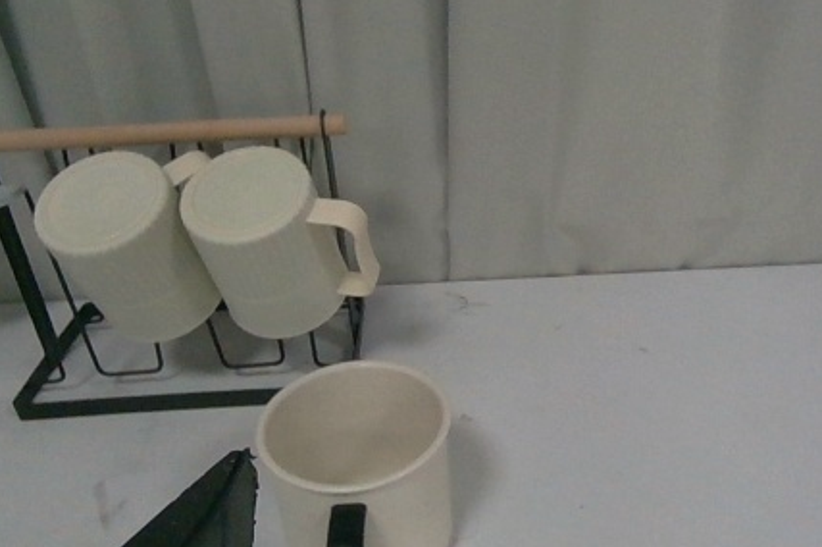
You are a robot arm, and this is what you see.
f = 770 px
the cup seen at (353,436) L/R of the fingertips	left
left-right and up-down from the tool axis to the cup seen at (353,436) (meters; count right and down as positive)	[-0.08, 0.23]
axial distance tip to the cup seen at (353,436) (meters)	0.26
